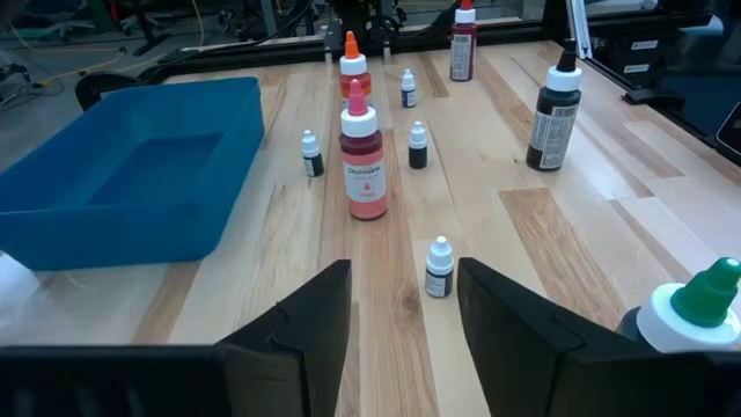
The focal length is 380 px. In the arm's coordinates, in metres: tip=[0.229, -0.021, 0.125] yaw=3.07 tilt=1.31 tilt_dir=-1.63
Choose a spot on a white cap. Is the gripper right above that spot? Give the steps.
White cap: at (441, 249)
Going straight down, the gripper lands: below the image
Gap right in the image ≈ 0.029 m
Gap up in the image ≈ 0.108 m
Image right, in the arm's axes = (cos(yaw), sin(yaw)) = (cos(3.07), sin(3.07)) = (-0.997, 0.072)
Image up, in the arm's axes = (-sin(yaw), cos(yaw)) = (-0.072, -0.997)
Move = gap right × image right + gap up × image up = 0.029 × (-0.997, 0.072) + 0.108 × (-0.072, -0.997) = (-0.037, -0.106) m
Target = tip + move = (0.229, -0.021) + (-0.037, -0.106) = (0.192, -0.127) m
Length of the move = √((-0.037)² + (-0.106)²) = 0.112 m
Lined up (within 0.02 m)? 0.112 ≥ 0.02, so no
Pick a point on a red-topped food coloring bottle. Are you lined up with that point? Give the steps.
Red-topped food coloring bottle: at (361, 139)
Going straight down, the gripper lands: below the image
Gap right in the image ≈ -0.022 m
Gap up in the image ≈ 0.190 m
Image right, in the arm's axes = (cos(yaw), sin(yaw)) = (cos(3.07), sin(3.07)) = (-0.997, 0.072)
Image up, in the arm's axes = (-sin(yaw), cos(yaw)) = (-0.072, -0.997)
Move = gap right × image right + gap up × image up = -0.022 × (-0.997, 0.072) + 0.190 × (-0.072, -0.997) = (0.008, -0.191) m
Target = tip + move = (0.229, -0.021) + (0.008, -0.191) = (0.237, -0.212) m
Length of the move = √(0.008² + (-0.191)²) = 0.191 m
Lined up (within 0.02 m)? 0.191 ≥ 0.02, so no
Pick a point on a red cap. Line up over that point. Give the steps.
Red cap: at (356, 105)
Going straight down, the gripper lands: below the image
Gap right in the image ≈ -0.024 m
Gap up in the image ≈ 0.198 m
Image right, in the arm's axes = (cos(yaw), sin(yaw)) = (cos(3.07), sin(3.07)) = (-0.997, 0.072)
Image up, in the arm's axes = (-sin(yaw), cos(yaw)) = (-0.072, -0.997)
Move = gap right × image right + gap up × image up = -0.024 × (-0.997, 0.072) + 0.198 × (-0.072, -0.997) = (0.010, -0.199) m
Target = tip + move = (0.229, -0.021) + (0.010, -0.199) = (0.239, -0.220) m
Length of the move = √(0.010² + (-0.199)²) = 0.199 m
Already lined up (within 0.02 m)? 0.199 ≥ 0.02, so no
